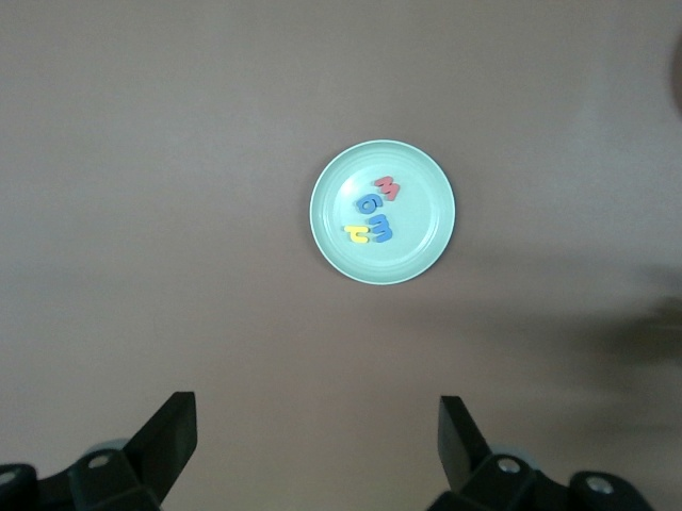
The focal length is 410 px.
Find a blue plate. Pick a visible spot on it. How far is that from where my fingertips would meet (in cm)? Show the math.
Where the fingertips would meet: pixel (318, 416), depth ~ 16.4 cm
Blue plate: pixel (382, 202), depth ~ 58.8 cm
Ahead = object depth - fingertip depth = 58.8 - 16.4 = 42.4 cm
Right of the fingertips ~ 6.4 cm
Down from the fingertips ~ -14.4 cm
Distance = sqrt(ahead**2 + right**2 + down**2) = sqrt(42.4**2 + 6.4**2 + (-14.4)**2) = 45.2 cm
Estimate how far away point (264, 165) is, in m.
0.60
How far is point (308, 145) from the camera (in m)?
0.59
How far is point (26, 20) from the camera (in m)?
0.59
